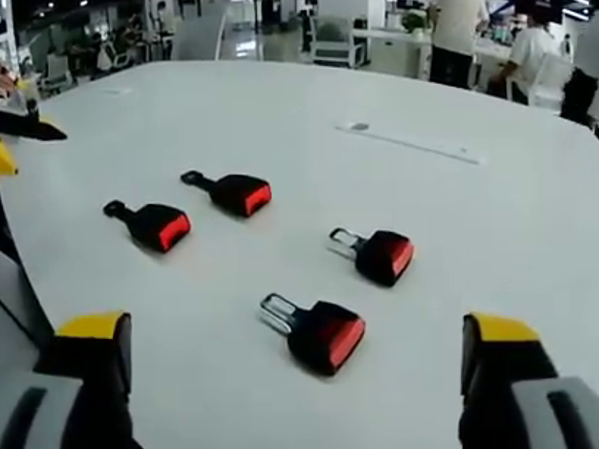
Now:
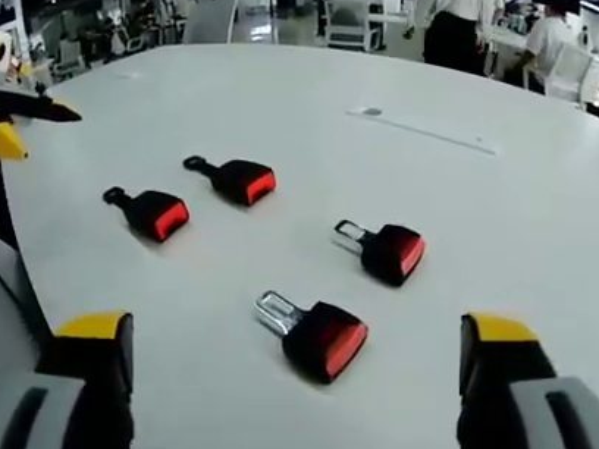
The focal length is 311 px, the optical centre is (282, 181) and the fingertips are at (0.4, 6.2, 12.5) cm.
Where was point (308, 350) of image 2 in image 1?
[311, 346]
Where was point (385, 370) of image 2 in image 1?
[384, 364]
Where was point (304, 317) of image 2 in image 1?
[306, 316]
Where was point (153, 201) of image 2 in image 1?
[156, 214]
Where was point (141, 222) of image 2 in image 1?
[144, 233]
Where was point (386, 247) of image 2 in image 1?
[378, 251]
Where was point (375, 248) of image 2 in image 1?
[367, 253]
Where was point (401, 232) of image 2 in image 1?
[391, 237]
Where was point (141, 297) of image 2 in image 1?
[145, 302]
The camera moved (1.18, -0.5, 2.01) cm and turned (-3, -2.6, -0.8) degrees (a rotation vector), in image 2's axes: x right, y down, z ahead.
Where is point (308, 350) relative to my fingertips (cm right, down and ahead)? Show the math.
Same point in image 1: (311, 346)
Lens distortion: large, but it mostly cancels out here
With the camera's turn undone = (311, 346) rotated by (3, 2.6, 0.8) degrees = (322, 327)
Parallax in y = 327 − 350 = -23 px
Pixels from centre = 327 − 181 = 146 px
Depth = (focal length × move down − pixels from centre × move ahead) / parallax = (311 × (-0.5) − 146 × 2.01) / (-23) = (-155.5 − 293.46) / (-23) = -448.96 / (-23) = 19.5 cm
Right of the camera ≈ 1.8 cm
Down from the camera ≈ 11.9 cm
From the fingertips = (right, down, depth) − fingertips = (1.8, 11.9, 19.5) − (0.4, 6.2, 12.5) = (1.4, 5.7, 7.0) cm
Would closing now pinch that exact spot? no
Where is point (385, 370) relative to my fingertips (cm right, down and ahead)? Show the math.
Same point in image 1: (384, 364)
Lens distortion: too large to triangulate
Estimated depth ≈ 18.6 cm
Right of the camera ≈ 7.4 cm
Down from the camera ≈ 13.7 cm
From the fingertips = (right, down, depth) − fingertips = (7.4, 13.7, 18.6) − (0.4, 6.2, 12.5) = (7.0, 7.5, 6.1) cm
Would closing now pinch that exact spot? no
